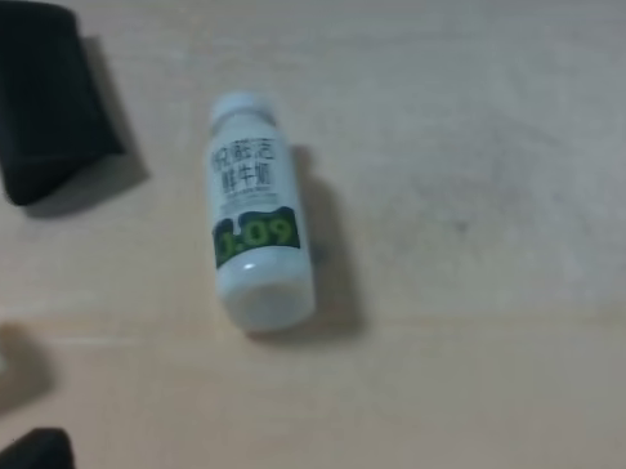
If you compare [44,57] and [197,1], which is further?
[197,1]

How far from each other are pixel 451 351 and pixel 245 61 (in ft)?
0.97

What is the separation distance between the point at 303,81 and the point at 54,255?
0.721ft

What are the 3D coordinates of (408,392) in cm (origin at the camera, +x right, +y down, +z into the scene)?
(5.0, 8.2, 39.9)

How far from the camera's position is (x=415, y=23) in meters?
0.62

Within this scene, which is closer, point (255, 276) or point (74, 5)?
point (255, 276)

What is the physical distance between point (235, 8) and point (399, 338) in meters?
0.35

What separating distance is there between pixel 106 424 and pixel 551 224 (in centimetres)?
28.1

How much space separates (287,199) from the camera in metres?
0.42

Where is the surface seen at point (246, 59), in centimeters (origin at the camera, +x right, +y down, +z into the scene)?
(-5.0, -13.2, 59.9)

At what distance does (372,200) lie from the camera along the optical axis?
0.49 metres

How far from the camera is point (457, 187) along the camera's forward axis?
497 millimetres

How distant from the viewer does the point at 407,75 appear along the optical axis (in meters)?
0.58

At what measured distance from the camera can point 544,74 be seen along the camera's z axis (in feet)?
1.87

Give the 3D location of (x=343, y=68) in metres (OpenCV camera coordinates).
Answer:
(0.023, -0.124, 0.586)

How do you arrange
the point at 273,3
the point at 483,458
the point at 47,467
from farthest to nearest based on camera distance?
the point at 273,3 > the point at 483,458 > the point at 47,467

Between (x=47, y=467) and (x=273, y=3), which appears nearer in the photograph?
(x=47, y=467)

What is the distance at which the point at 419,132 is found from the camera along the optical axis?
21.07 inches

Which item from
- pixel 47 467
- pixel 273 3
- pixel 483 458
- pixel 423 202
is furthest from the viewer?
pixel 273 3

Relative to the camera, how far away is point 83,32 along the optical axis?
63.2 cm

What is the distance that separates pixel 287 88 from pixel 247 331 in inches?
8.54

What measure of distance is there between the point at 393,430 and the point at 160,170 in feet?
0.79

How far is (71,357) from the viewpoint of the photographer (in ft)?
1.39
